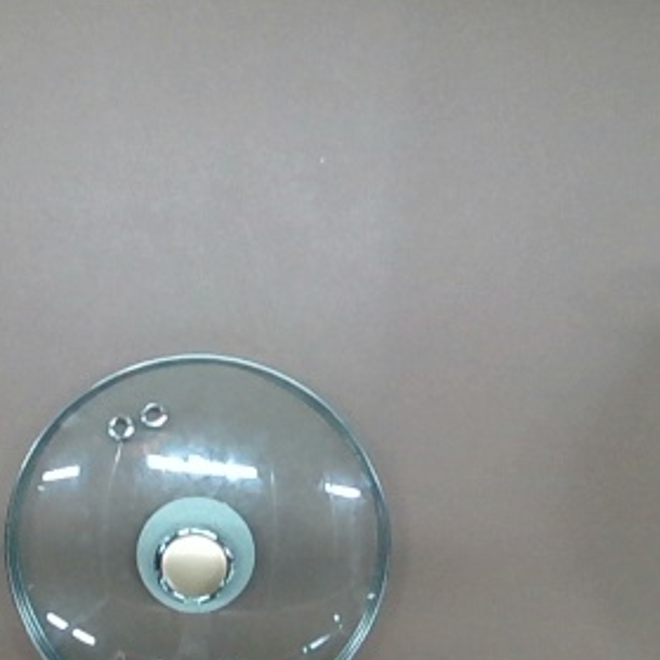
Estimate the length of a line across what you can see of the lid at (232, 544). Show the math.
Actual size ≈ 23.8 cm
Edges: (8, 544), (387, 544)
Size in the image = 387 − 8 = 379 px
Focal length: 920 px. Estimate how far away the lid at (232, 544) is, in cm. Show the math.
Depth = focal length × actual size / size in the image = 920 × 23.8 / 379 = 57.8 cm
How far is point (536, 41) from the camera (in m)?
0.56
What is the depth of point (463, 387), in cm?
57.1
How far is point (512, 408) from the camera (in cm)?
57.2
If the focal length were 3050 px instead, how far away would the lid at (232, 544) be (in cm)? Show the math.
Depth = focal length × actual size / size in the image = 3050 × 23.8 / 379 = 191.5 cm
